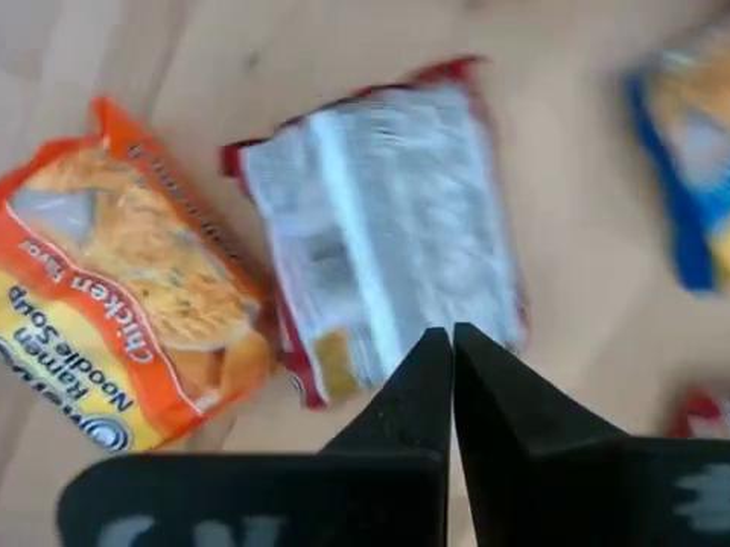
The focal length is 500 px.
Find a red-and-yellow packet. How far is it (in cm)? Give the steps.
Position in the image: (79, 271)
Edge pixels: (9, 173), (197, 424)
Apparent size = √((197 - 9)² + (424 - 173)²) = 314 px
True size ≈ 12.8 cm
Depth = focal length × true size / apparent size = 500 × 12.8 / 314 = 20.4 cm
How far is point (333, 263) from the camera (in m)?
0.187
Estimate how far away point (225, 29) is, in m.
0.208
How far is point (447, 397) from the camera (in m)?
0.072
